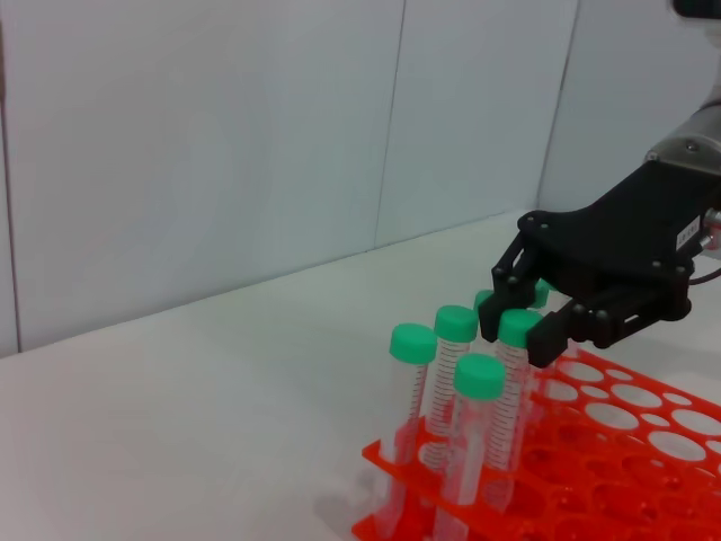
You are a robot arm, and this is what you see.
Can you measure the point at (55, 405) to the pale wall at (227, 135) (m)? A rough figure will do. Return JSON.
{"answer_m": 0.25}
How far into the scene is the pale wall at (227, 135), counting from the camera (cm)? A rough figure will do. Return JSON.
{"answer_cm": 57}
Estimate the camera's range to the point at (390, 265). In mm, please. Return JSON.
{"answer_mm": 731}
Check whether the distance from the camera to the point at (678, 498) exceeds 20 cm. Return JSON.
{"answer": true}
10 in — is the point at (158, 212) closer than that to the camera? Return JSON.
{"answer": false}
